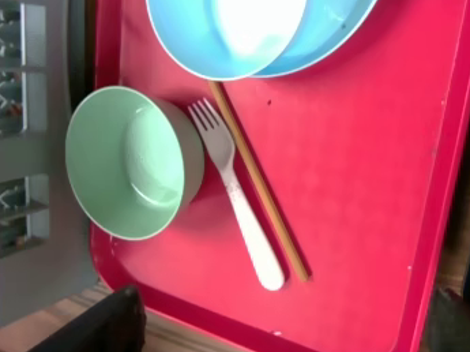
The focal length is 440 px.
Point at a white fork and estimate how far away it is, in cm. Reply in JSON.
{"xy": [211, 126], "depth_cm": 34.9}
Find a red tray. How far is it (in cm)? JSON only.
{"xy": [357, 123], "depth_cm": 30.7}
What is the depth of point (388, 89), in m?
0.295
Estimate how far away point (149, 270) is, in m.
0.404
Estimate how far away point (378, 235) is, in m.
0.313
